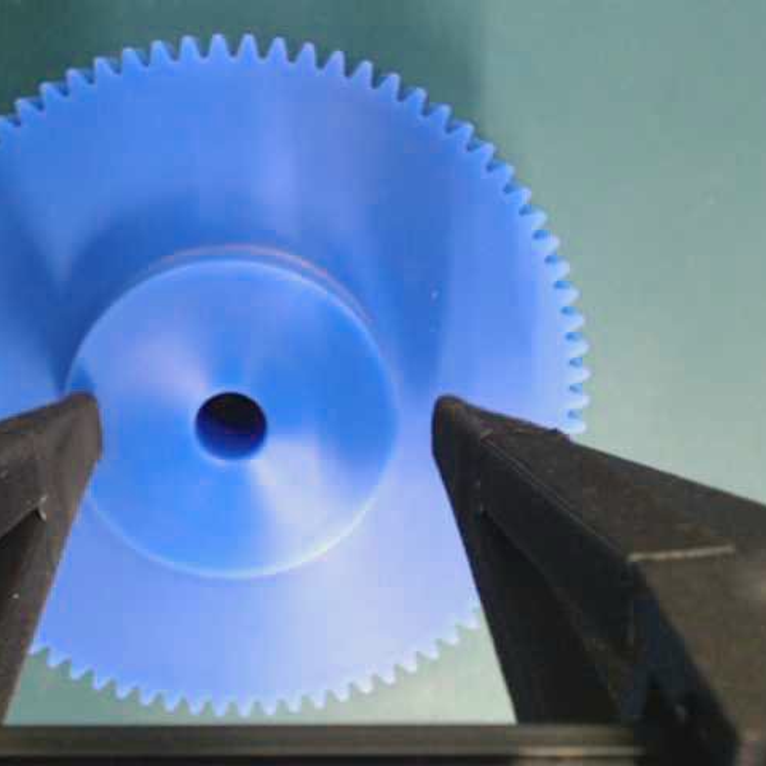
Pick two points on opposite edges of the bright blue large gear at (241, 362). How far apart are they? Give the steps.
Real span ~ 11.8 cm
Edges: (42, 95), (447, 639)
Apparent span = sqrt((447 - 42)**2 + (639 - 95)**2) = 678 px
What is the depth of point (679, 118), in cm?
17.4
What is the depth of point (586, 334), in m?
0.18
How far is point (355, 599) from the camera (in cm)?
18.2
